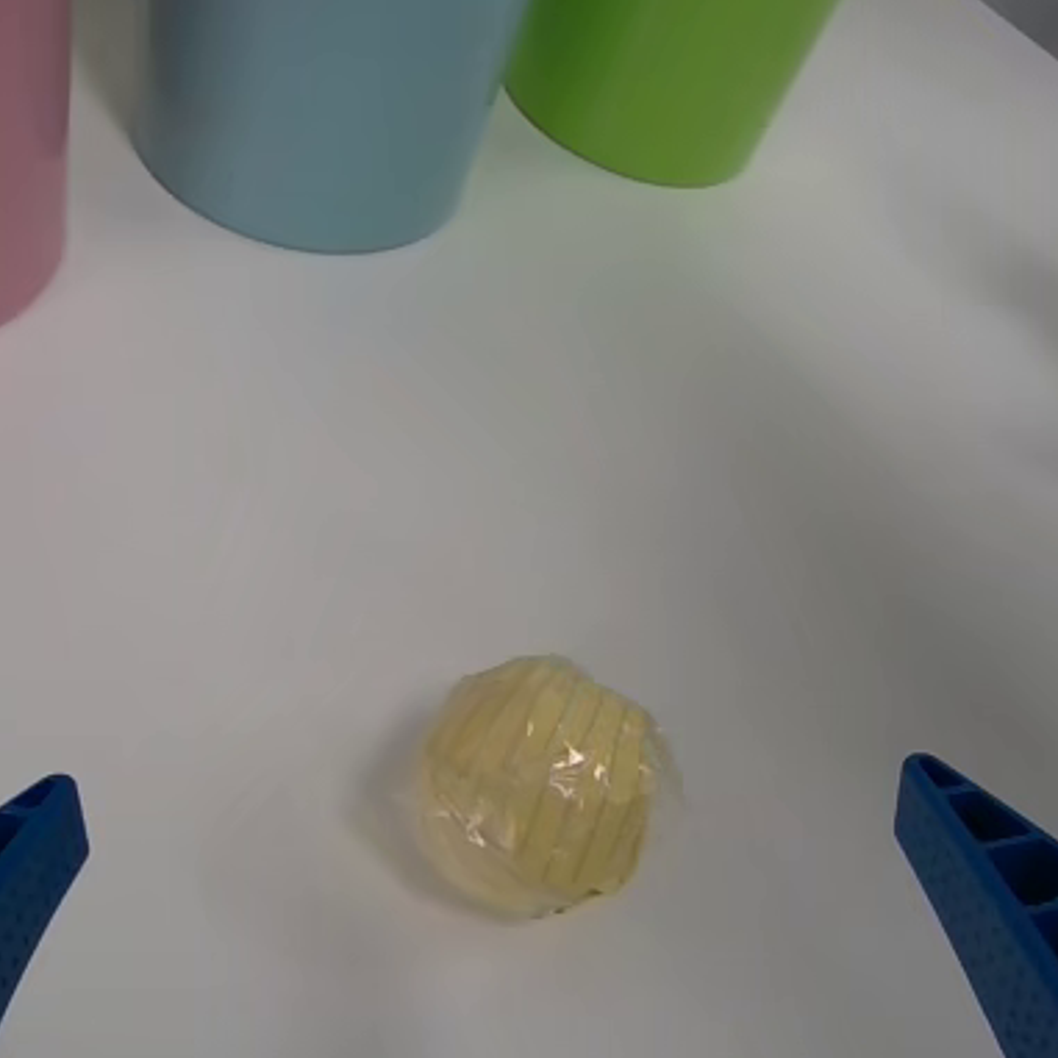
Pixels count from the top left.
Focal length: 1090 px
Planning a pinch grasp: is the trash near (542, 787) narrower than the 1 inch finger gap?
No

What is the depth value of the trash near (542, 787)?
~10.9 inches

